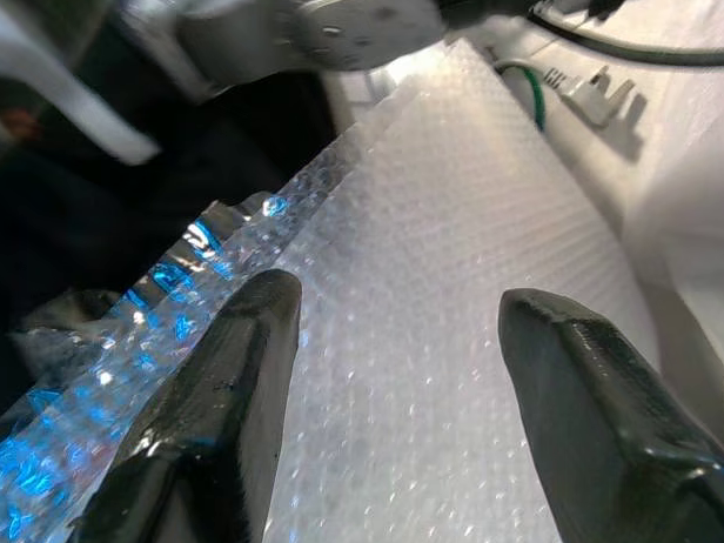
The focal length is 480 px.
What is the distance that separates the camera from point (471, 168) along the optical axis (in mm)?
271

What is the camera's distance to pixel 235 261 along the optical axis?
0.518ft

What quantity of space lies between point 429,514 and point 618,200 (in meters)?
0.327

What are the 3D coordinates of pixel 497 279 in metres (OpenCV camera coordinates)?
(0.069, 0.004, 0.241)

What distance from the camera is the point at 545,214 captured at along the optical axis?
12.18 inches

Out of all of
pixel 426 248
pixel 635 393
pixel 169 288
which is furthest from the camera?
pixel 426 248

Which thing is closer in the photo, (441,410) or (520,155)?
(441,410)

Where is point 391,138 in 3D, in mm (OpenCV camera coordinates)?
(15, -66, 237)

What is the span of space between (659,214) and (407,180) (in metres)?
0.245

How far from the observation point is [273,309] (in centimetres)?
7.8

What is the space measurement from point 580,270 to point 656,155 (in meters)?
0.128

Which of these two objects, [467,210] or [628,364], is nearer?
[628,364]

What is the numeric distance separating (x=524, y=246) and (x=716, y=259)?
18.3cm

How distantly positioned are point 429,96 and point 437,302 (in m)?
0.133

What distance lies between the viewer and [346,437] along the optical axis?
0.157 metres

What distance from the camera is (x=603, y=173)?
389mm

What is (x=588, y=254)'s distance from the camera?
12.76 inches

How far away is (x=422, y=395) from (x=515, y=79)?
34.3 cm

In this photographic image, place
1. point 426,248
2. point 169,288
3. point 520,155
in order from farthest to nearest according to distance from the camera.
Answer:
point 520,155 > point 426,248 > point 169,288

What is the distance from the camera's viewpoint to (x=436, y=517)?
160 millimetres

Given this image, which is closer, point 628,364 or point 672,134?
point 628,364

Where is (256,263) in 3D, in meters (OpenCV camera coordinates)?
(-0.035, -0.003, 0.160)

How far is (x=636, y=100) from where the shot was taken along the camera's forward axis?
0.356 meters
